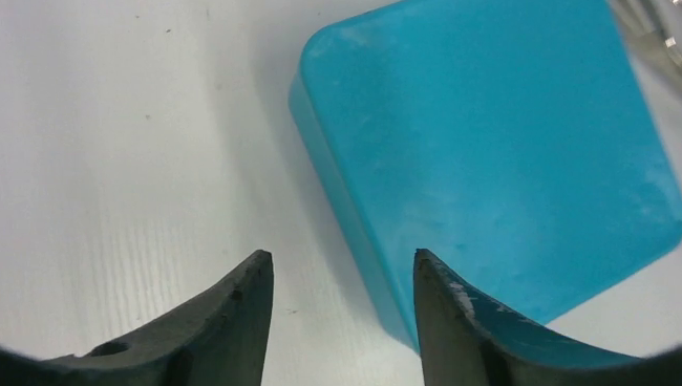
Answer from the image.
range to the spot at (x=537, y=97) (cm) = 24.3
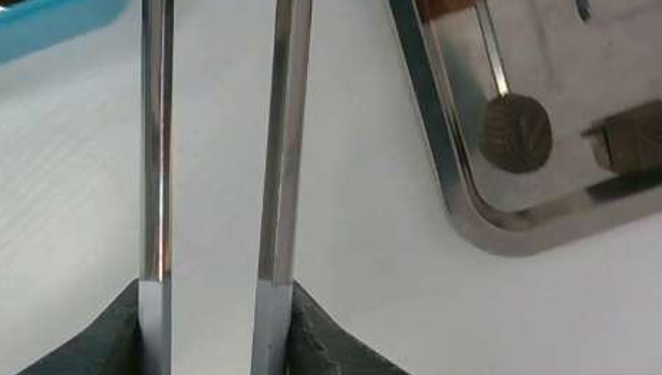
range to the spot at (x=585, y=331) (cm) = 31.4
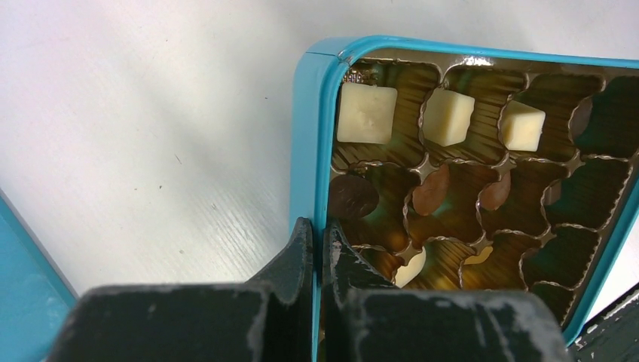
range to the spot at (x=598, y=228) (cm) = 18.5
